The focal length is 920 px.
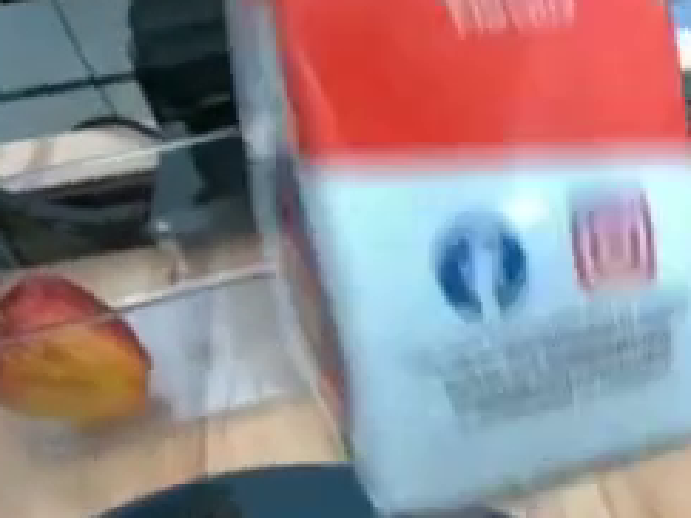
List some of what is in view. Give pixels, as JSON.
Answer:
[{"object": "box", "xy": [479, 197]}]

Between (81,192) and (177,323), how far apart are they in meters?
0.204

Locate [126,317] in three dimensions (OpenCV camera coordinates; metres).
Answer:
(-0.108, 0.031, 0.491)

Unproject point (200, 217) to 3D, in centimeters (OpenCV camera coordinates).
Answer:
(-9.8, -2.8, 68.1)

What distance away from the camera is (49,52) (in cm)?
304.2

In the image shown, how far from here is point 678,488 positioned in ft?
1.478

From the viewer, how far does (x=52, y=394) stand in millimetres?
517

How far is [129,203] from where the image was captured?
0.684 metres

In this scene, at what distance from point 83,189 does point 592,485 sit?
398 mm

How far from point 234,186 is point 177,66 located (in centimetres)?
9.1

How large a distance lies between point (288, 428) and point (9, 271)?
8.38 inches

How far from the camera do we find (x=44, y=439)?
551 millimetres

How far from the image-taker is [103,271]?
0.687 meters

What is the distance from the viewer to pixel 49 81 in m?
2.889

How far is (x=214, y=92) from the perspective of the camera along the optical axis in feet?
2.109
